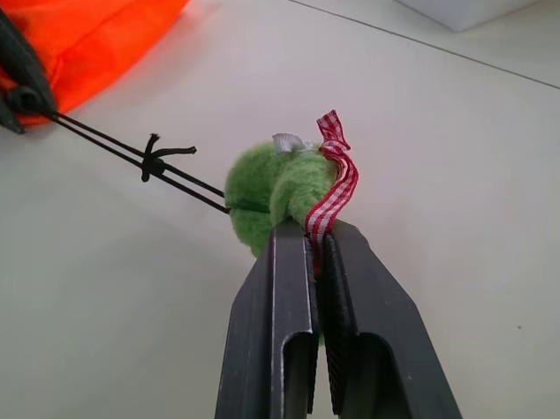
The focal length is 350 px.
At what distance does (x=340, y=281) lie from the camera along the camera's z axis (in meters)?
0.066

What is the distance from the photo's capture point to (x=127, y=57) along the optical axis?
0.255 meters

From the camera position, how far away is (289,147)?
0.102 meters

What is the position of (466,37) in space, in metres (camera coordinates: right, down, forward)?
(0.152, -0.140, 0.281)

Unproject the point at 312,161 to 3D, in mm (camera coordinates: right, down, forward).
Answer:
(9, -13, 97)

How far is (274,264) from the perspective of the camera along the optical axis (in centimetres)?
6.9

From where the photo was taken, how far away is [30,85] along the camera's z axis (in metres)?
0.202

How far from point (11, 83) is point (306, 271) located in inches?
9.05

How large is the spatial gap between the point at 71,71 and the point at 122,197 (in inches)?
4.71

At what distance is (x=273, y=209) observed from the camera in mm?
94

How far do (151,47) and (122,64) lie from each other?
39 millimetres

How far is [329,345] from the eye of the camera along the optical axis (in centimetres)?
6.8

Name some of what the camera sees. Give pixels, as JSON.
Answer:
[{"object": "green tassel", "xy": [269, 197]}]

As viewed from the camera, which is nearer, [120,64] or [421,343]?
[421,343]

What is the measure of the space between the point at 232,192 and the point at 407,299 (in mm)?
72

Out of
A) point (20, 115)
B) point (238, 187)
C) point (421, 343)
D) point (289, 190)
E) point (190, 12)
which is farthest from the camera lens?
point (190, 12)

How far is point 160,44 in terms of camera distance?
0.281 m

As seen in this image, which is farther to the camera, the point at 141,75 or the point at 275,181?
the point at 141,75
